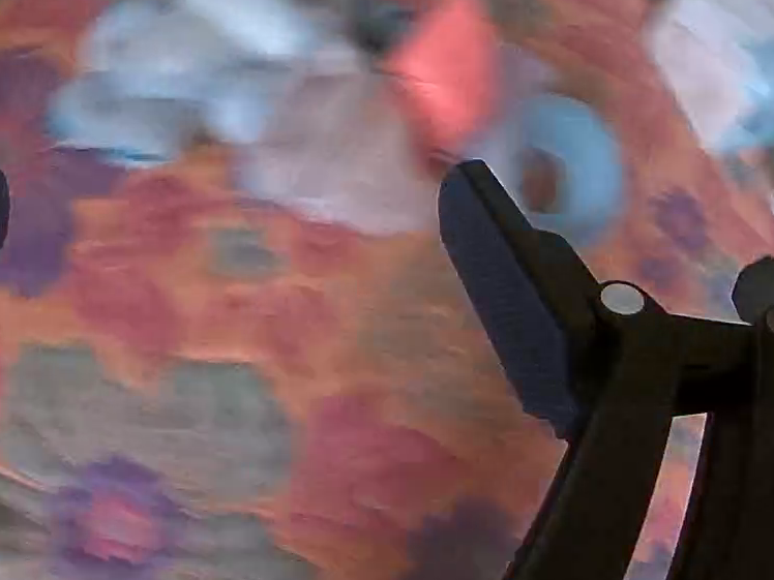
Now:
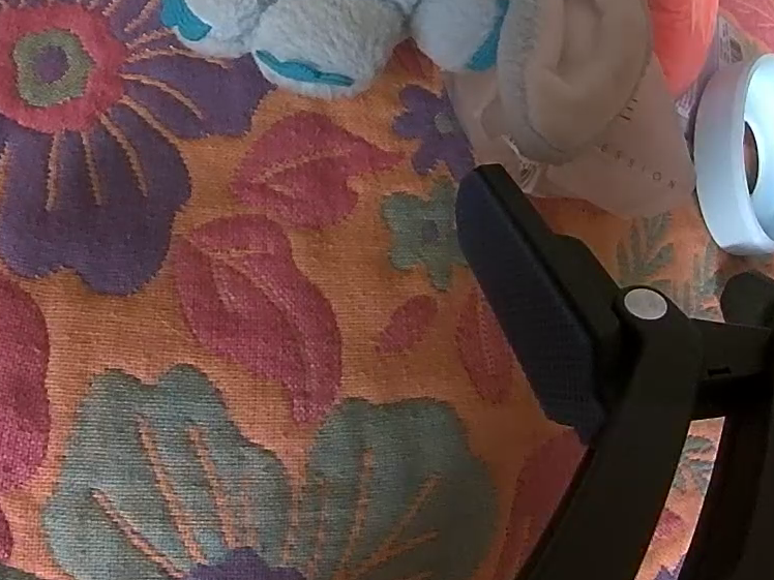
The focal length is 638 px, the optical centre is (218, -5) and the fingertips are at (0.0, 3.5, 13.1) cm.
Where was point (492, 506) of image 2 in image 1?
[295, 433]
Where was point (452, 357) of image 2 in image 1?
[261, 332]
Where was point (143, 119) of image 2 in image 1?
[46, 189]
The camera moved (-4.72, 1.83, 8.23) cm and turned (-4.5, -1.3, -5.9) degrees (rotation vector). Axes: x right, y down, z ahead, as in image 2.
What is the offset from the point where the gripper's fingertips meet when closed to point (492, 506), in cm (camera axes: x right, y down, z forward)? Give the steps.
Same point in image 1: (295, 433)
Lens distortion: too large to triangulate
Estimated depth ≈ 9.7 cm
Right of the camera ≈ 6.1 cm
Down from the camera ≈ 11.4 cm
Offset = (right, down, depth) - fingertips = (6.1, 11.4, 9.7) - (0.0, 3.5, 13.1) = (6.1, 7.9, -3.4) cm
Is that point where the fingertips would close? no
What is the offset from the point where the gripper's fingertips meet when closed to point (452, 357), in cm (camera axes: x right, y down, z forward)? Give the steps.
Same point in image 1: (261, 332)
Lens distortion: too large to triangulate
Estimated depth ≈ 12.3 cm
Right of the camera ≈ 5.4 cm
Down from the camera ≈ 8.4 cm
Offset = (right, down, depth) - fingertips = (5.4, 8.4, 12.3) - (0.0, 3.5, 13.1) = (5.4, 4.9, -0.8) cm
Is that point where the fingertips would close? no
